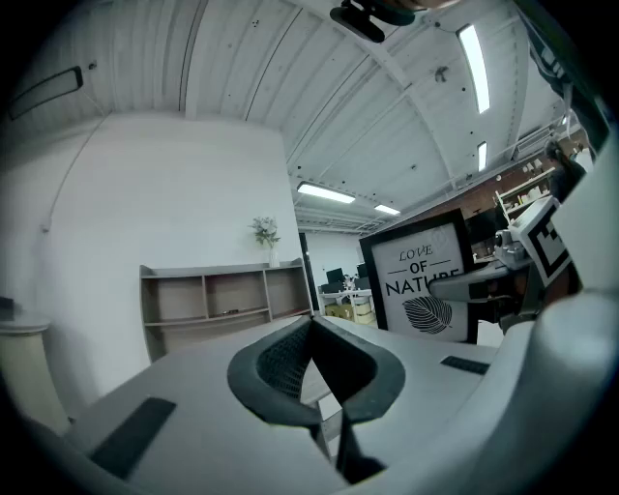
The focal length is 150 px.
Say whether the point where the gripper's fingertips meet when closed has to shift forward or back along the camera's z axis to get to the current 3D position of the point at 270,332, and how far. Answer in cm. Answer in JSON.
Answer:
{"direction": "back", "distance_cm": 3.1}

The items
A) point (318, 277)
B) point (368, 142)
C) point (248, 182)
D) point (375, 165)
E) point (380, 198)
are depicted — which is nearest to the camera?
point (248, 182)

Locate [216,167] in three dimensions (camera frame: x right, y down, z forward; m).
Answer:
(-0.748, -0.611, 0.957)

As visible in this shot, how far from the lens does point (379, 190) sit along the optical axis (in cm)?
351.4

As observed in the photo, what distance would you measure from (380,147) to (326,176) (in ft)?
3.734

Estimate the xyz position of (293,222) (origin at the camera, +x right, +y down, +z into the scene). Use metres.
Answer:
(-0.145, -0.184, 1.193)

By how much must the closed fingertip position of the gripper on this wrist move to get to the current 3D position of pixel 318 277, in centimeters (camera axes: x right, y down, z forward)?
(23.8, 102.7, 461.4)

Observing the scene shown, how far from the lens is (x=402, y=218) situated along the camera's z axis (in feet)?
16.543

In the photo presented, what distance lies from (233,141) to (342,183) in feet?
7.893

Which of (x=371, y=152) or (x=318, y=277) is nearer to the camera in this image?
(x=371, y=152)

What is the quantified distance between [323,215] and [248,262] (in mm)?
3415

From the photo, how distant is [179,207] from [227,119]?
4.016 feet

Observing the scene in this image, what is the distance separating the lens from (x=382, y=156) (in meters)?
2.345

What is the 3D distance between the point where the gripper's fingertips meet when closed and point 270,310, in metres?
0.743

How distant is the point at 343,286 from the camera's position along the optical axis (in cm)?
362.7

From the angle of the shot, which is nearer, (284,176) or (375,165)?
(284,176)

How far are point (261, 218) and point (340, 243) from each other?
192.78 inches

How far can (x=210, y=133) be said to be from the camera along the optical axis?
1009 mm

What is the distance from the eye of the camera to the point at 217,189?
3.007 feet

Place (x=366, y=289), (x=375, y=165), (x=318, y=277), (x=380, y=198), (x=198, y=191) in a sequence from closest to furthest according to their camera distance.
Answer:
(x=198, y=191) < (x=375, y=165) < (x=366, y=289) < (x=380, y=198) < (x=318, y=277)

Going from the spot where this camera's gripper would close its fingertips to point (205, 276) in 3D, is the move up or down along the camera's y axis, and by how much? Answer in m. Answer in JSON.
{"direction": "down", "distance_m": 0.106}

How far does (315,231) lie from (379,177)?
2.821 m

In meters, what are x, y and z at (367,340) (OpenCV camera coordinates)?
(0.030, 0.051, 0.068)

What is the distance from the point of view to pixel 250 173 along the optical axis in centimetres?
112.3

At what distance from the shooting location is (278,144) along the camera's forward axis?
1454 mm

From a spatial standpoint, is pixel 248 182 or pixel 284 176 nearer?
pixel 248 182

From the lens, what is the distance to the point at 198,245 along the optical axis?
752 mm
